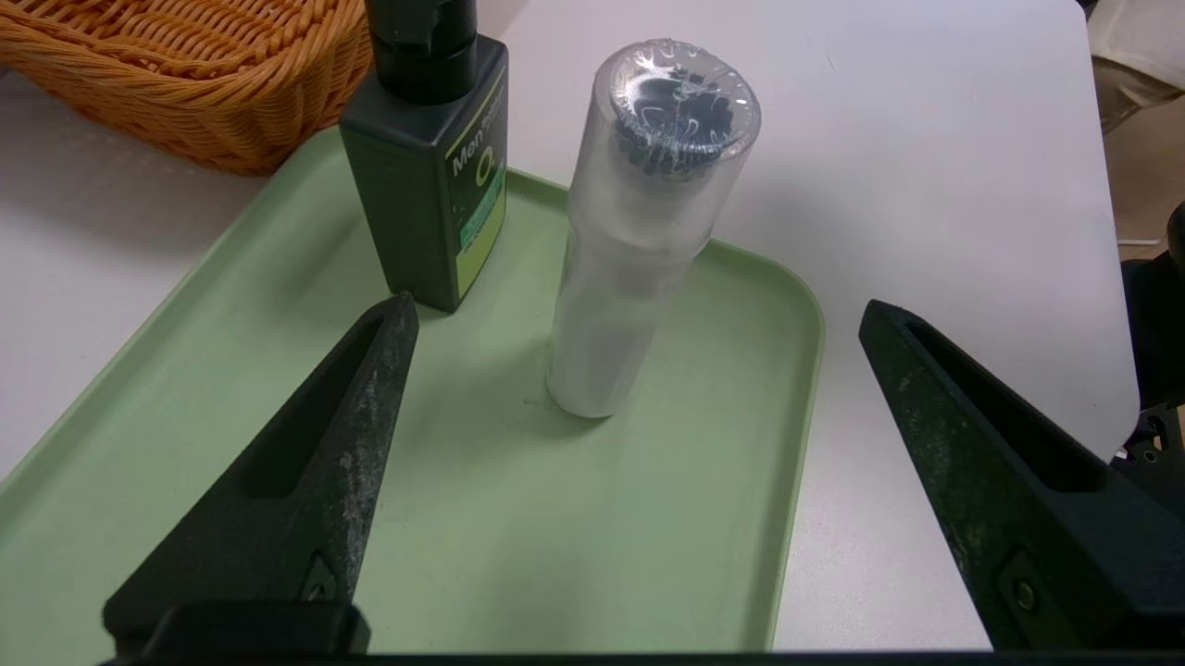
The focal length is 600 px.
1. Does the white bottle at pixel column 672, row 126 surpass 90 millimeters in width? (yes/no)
no
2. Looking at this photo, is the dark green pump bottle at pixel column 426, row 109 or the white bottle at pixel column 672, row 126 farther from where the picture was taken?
the dark green pump bottle
